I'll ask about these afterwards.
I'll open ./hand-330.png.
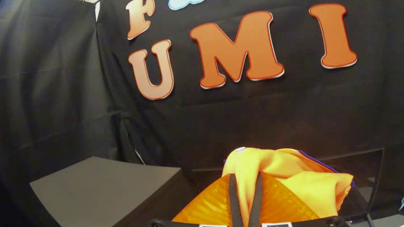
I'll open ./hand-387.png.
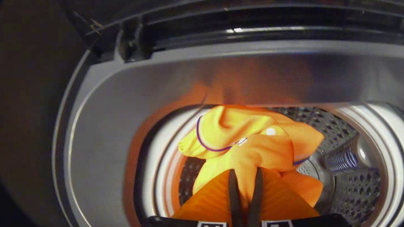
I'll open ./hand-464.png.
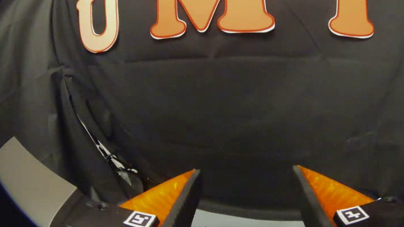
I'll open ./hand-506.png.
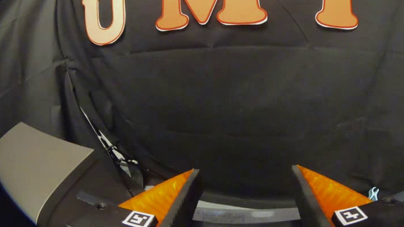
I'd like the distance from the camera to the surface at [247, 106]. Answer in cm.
61.6

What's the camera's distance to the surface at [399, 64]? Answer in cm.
34.6

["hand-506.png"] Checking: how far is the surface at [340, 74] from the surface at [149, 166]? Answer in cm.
111.9

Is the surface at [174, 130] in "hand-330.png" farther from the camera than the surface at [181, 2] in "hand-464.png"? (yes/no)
Yes.

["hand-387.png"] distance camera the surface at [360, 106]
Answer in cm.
14.5

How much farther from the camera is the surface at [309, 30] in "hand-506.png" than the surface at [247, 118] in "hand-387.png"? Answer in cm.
26.2

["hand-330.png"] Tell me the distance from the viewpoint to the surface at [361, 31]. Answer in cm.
45.3

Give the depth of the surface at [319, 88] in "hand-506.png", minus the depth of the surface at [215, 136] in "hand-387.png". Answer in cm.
34.2

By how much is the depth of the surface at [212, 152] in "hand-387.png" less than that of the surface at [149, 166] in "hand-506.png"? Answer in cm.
90.2

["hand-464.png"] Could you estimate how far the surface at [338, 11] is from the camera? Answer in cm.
31.2

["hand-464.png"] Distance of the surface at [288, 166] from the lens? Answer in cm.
61.6

